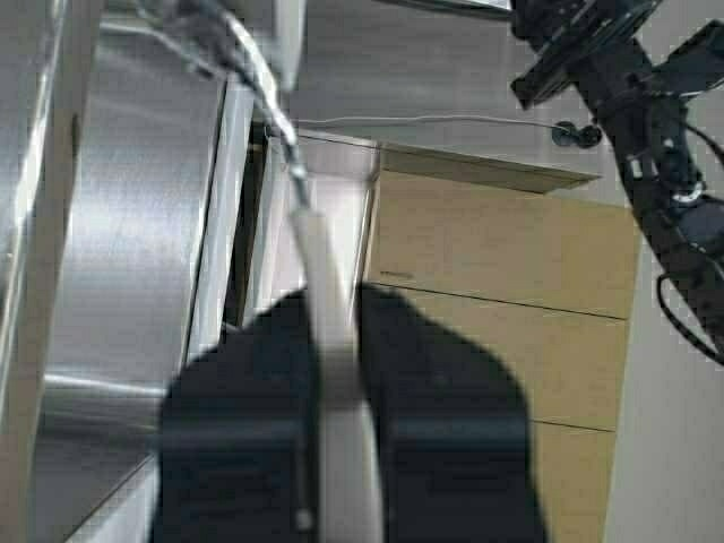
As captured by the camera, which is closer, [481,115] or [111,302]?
[111,302]

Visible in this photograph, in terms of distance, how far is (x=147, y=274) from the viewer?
28.01 inches

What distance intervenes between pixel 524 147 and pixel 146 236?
132.5 cm

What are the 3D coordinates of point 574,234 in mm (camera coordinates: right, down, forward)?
(594, -168, 2132)

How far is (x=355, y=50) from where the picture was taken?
6.026ft

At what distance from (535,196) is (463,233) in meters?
0.231

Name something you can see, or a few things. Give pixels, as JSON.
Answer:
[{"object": "handle", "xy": [341, 395]}]

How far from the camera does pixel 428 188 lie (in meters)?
2.110

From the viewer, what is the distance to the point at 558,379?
2.139 meters

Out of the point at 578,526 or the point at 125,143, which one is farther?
the point at 578,526

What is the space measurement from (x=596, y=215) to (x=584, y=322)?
307mm

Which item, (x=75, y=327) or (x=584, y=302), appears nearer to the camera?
(x=75, y=327)

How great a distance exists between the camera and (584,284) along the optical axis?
2.136m

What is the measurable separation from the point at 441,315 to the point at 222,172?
57.60 inches

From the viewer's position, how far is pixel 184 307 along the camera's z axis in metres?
0.715

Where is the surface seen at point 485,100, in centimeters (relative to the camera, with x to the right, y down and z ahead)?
(29.9, -47.8, 185.3)

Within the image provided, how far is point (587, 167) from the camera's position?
187.2 cm

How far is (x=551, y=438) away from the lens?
214.0 centimetres
